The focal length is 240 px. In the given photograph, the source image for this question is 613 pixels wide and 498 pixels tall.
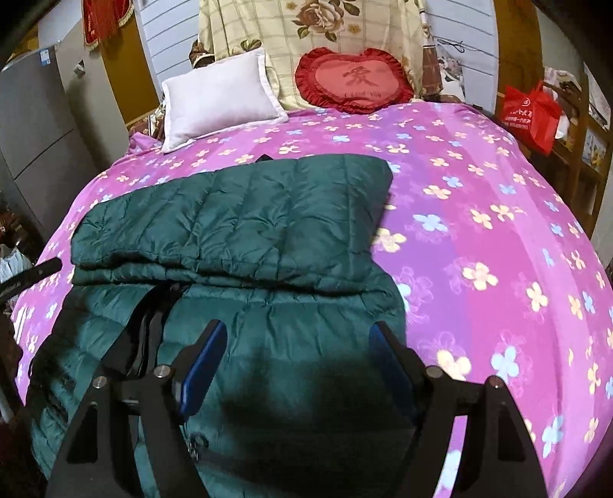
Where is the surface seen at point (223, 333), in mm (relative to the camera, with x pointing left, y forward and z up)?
(35, 108, -35)

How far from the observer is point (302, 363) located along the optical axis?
148 millimetres

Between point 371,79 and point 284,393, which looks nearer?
point 284,393

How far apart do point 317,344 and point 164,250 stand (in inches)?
5.87

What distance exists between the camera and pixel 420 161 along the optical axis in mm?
358

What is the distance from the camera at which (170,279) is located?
19.8cm

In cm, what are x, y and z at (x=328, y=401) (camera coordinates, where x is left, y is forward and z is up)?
(-2.0, 12.8, -8.8)

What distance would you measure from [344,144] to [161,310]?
0.43 meters

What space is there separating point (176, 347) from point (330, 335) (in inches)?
4.82

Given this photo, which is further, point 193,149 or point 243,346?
point 193,149

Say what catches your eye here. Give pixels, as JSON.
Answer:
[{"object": "bed", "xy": [498, 245]}]

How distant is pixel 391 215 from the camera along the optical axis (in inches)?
10.69

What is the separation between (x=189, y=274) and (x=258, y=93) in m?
0.71

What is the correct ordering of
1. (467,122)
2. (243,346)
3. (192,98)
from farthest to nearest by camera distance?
(192,98)
(467,122)
(243,346)

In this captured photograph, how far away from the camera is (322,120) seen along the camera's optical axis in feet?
1.85

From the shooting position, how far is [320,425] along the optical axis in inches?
4.66

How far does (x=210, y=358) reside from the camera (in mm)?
89

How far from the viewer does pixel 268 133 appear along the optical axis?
53.8 centimetres
